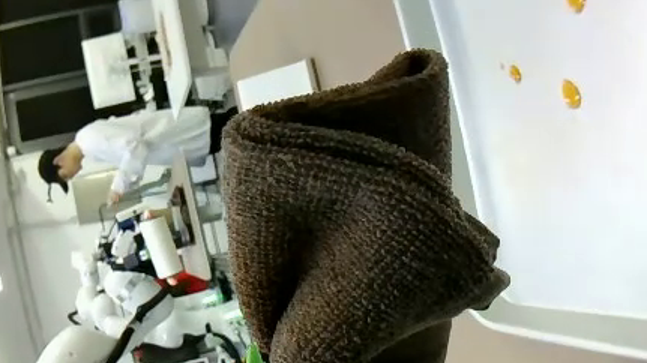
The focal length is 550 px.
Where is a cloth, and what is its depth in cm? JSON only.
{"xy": [359, 257], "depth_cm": 11.7}
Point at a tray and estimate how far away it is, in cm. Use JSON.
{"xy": [616, 200], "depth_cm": 29.1}
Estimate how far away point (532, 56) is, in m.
0.336
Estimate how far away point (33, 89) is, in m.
5.666
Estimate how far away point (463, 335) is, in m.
0.503
